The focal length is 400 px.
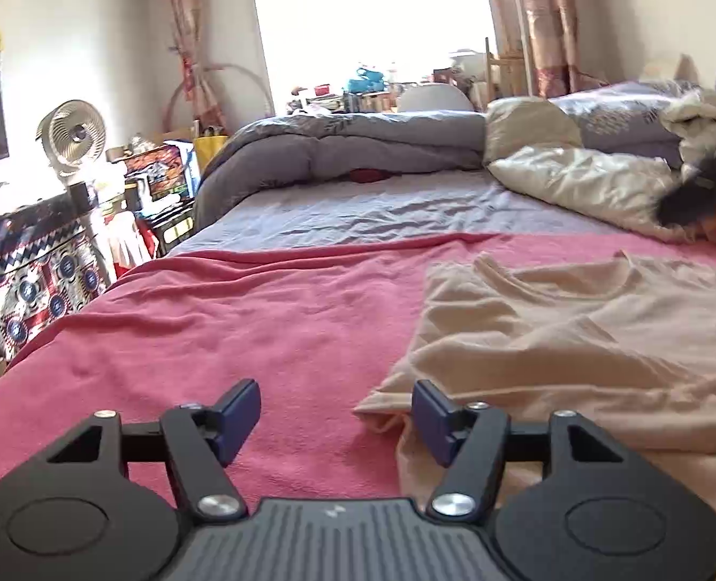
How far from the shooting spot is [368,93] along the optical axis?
9.081 ft

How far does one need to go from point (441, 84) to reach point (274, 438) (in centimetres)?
183.6

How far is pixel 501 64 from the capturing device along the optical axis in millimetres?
2039

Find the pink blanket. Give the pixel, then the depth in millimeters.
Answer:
(230,332), 323 millimeters

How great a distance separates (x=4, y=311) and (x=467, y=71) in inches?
105.18

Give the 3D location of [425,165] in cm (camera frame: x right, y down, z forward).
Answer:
(16.9, -31.1, 95.6)

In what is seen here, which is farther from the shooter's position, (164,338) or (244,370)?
(164,338)

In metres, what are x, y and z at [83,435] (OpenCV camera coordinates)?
(-0.064, 0.034, 0.073)

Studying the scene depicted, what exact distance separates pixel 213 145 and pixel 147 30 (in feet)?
3.499

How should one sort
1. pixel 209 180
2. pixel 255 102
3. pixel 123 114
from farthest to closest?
pixel 255 102
pixel 123 114
pixel 209 180

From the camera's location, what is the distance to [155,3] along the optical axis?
1897 mm

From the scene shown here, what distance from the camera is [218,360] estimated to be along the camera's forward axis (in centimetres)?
27.8

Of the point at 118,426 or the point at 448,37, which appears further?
the point at 448,37

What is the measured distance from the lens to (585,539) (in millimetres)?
46

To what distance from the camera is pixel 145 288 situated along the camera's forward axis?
40.4 cm

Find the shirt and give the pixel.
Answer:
(578, 332)

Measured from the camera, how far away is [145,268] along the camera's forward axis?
1.572 ft

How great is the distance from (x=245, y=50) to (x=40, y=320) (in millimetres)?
1998

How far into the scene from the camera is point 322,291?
378 millimetres
